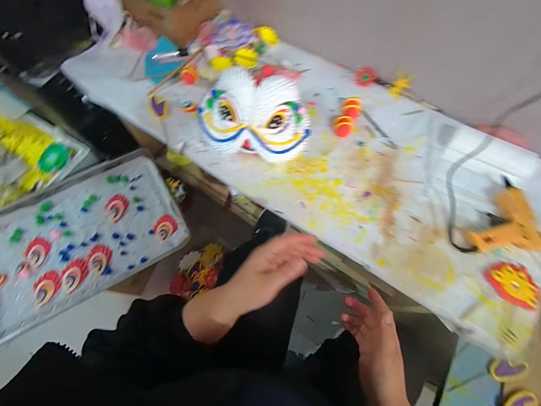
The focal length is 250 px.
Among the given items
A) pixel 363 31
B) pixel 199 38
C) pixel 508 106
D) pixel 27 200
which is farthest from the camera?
pixel 27 200

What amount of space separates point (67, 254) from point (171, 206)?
32.3 centimetres

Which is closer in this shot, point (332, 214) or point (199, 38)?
point (332, 214)

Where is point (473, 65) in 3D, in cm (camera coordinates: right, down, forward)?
(39.1, -26.4, 48.1)

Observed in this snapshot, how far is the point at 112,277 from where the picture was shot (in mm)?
717

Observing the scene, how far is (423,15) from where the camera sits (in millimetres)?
503

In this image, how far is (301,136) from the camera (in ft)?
1.760

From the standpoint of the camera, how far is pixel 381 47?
0.602 m

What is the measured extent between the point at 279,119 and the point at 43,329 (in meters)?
0.790

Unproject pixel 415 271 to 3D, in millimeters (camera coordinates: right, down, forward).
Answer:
(271, 127, 466)

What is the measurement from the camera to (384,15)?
0.552 metres

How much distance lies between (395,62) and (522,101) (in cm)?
27.2

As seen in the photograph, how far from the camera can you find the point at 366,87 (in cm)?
64.6

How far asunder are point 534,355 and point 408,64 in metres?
0.703

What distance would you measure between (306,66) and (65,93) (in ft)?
2.240

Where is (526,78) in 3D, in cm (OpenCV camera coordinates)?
(42.7, -20.8, 41.8)

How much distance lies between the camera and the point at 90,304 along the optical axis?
66.7 centimetres

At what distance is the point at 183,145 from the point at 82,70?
0.359 m

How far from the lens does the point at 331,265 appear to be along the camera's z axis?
0.797 meters

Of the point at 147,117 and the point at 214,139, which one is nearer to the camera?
the point at 214,139

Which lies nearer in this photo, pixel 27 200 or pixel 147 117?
pixel 147 117

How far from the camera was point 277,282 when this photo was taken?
30.9cm

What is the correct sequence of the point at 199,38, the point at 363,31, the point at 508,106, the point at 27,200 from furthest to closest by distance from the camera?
1. the point at 27,200
2. the point at 199,38
3. the point at 363,31
4. the point at 508,106
